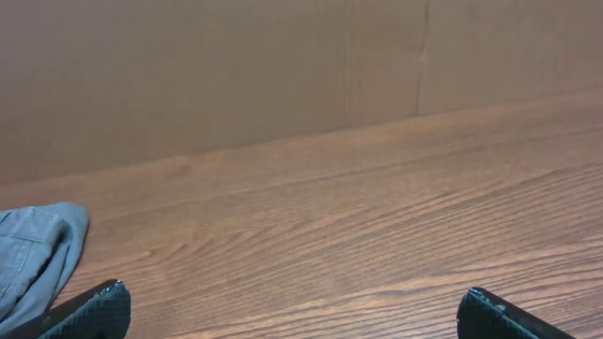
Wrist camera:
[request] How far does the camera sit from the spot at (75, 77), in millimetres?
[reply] 505 millimetres
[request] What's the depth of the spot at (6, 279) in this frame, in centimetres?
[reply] 30.6 centimetres
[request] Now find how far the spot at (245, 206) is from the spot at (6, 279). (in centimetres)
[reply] 24.6 centimetres
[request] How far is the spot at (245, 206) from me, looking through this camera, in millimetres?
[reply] 447 millimetres
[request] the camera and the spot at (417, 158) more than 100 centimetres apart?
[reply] No
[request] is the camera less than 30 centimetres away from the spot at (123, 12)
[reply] No
